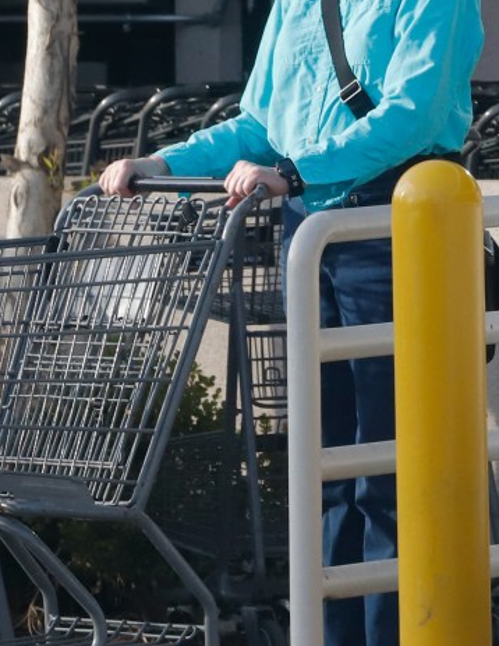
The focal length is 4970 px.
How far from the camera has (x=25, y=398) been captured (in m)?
11.1

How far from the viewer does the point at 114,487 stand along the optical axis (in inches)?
445

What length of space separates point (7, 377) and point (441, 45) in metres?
1.52

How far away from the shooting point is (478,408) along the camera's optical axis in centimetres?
759

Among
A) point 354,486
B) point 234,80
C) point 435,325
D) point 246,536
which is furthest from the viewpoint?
point 234,80

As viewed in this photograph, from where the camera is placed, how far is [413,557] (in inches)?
297

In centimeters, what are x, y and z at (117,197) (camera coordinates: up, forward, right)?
(28, 1100, -29)

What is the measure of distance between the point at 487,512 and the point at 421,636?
23 cm

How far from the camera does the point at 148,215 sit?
1137cm

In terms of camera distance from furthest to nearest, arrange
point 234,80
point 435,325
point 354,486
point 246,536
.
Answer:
point 234,80 > point 246,536 > point 354,486 > point 435,325

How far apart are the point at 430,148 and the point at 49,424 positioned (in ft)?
4.36

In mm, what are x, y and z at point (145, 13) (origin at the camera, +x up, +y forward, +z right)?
(1508, 24182, -506)

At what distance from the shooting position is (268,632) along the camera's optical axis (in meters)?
12.7

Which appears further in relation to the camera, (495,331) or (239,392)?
(239,392)

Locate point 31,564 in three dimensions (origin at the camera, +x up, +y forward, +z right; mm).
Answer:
(-575, 11842, -520)

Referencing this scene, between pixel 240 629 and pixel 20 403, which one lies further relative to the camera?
pixel 240 629

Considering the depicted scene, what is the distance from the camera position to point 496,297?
10.0 metres

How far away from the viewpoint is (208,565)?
1356 centimetres

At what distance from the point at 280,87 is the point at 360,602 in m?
1.09

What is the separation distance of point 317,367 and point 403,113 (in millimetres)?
1849

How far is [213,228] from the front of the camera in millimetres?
11076

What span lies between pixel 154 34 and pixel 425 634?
16.9 meters
